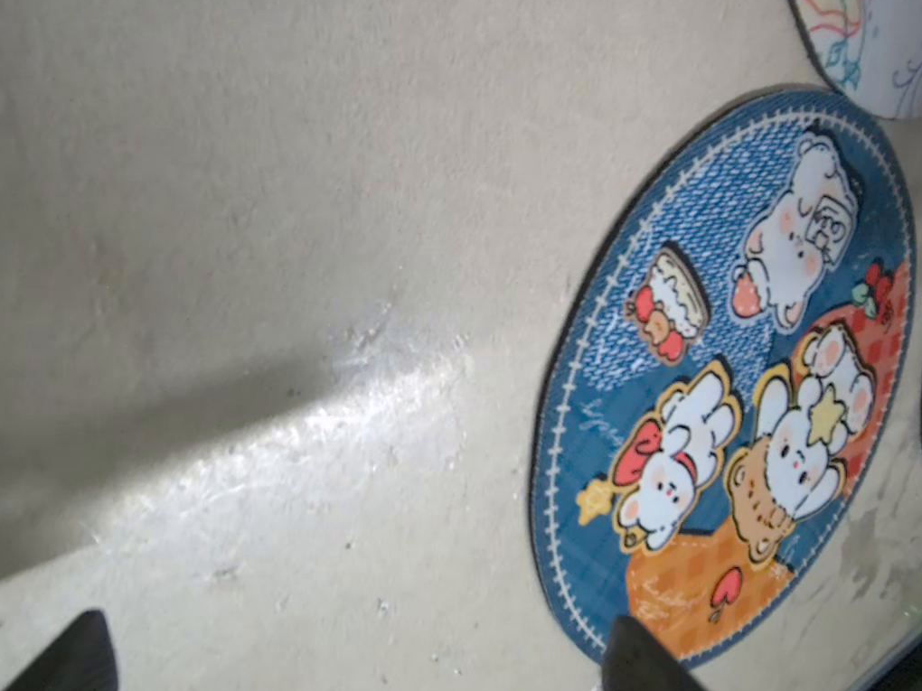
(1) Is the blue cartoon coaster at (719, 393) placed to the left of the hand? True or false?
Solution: False.
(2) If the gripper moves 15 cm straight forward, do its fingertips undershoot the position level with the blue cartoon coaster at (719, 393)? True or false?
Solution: False.
